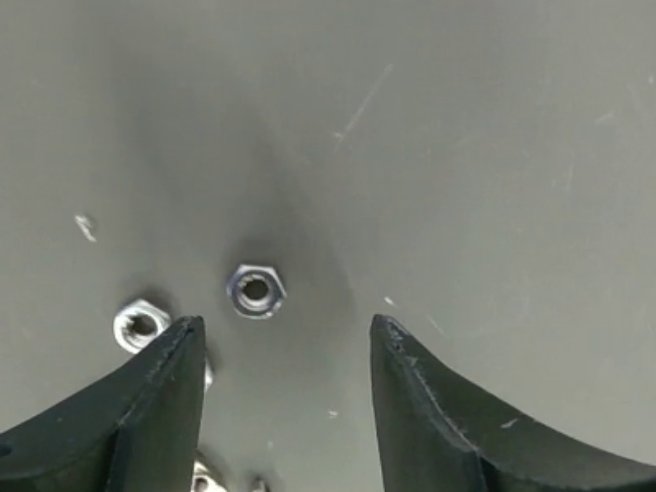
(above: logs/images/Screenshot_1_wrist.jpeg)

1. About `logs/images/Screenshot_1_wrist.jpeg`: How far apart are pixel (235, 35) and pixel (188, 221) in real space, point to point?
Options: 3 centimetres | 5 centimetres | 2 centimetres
5 centimetres
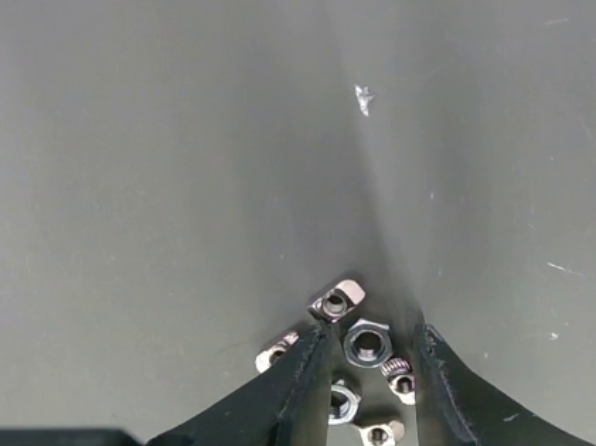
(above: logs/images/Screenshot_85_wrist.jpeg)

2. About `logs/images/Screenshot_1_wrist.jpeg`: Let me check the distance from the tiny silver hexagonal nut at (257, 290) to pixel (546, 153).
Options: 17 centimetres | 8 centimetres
8 centimetres
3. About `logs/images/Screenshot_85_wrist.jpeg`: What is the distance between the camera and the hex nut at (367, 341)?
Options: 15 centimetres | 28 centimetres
15 centimetres
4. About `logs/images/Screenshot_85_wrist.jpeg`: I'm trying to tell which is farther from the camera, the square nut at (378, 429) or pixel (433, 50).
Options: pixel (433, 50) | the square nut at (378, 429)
the square nut at (378, 429)
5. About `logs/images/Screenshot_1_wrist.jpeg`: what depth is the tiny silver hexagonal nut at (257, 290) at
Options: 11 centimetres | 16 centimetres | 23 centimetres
16 centimetres
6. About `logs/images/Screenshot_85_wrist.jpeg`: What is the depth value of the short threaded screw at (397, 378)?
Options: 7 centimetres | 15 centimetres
15 centimetres
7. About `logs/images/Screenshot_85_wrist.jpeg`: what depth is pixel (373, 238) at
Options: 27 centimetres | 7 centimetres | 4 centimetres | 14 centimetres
14 centimetres
